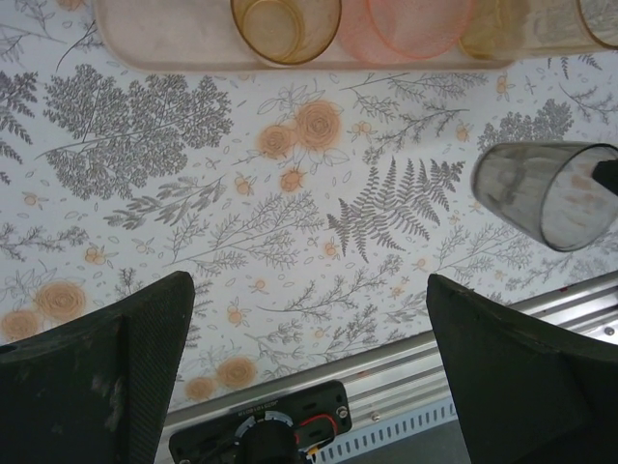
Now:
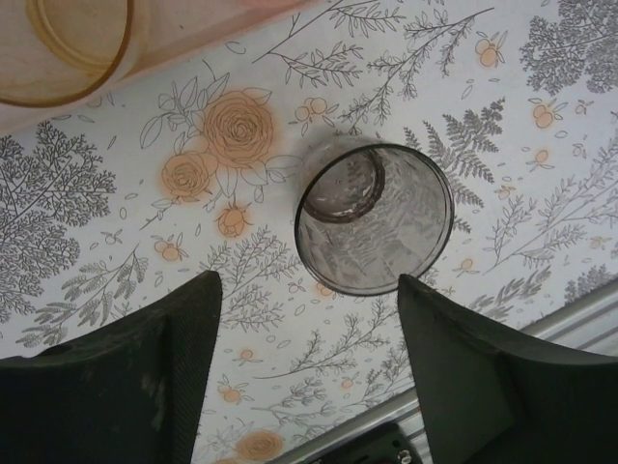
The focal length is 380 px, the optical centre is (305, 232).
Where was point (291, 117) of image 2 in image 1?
[349, 128]
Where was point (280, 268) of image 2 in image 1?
[307, 224]
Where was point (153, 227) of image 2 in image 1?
[240, 166]
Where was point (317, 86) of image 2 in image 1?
[369, 116]
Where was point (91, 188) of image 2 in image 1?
[214, 126]
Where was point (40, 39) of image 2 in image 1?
[233, 31]
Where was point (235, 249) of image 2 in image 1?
[284, 200]
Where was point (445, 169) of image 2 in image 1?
[424, 193]
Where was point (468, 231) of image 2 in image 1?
[427, 239]
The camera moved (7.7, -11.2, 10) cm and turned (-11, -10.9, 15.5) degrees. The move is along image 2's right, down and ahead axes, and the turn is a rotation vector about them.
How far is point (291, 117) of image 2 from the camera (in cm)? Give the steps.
Same point in image 1: (349, 128)
Lens distortion: small
Corrected for the turn = (349, 128) rotated by (11, 10.9, -15.5) degrees = (387, 20)
Parallax in y = 20 − 117 = -97 px
Pixels from centre = 20 − 232 = -212 px
Depth = (focal length × move down − pixels from centre × move ahead) / parallax = (380 × (-11.2) − (-212) × 10) / (-97) = (-4256 − (-2120)) / (-97) = -2136 / (-97) = 22.0 cm
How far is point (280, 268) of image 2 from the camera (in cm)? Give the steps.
Same point in image 1: (307, 224)
Lens distortion: small
Corrected for the turn = (307, 224) rotated by (11, 10.9, -15.5) degrees = (368, 139)
Parallax in y = 139 − 268 = -129 px
Pixels from centre = 139 − 232 = -93 px
Depth = (focal length × move down − pixels from centre × move ahead) / parallax = (380 × (-11.2) − (-93) × 10) / (-129) = (-4256 − (-930)) / (-129) = -3326 / (-129) = 25.8 cm
